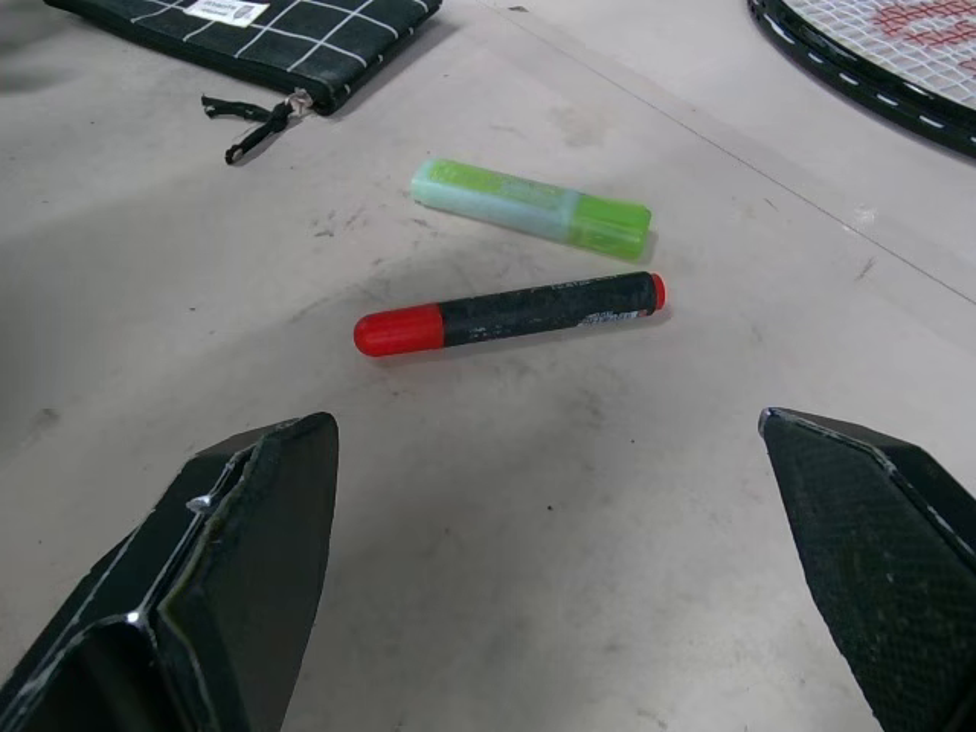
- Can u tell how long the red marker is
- Roughly 4.7 inches.
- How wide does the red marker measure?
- That'd be about 0.6 inches.
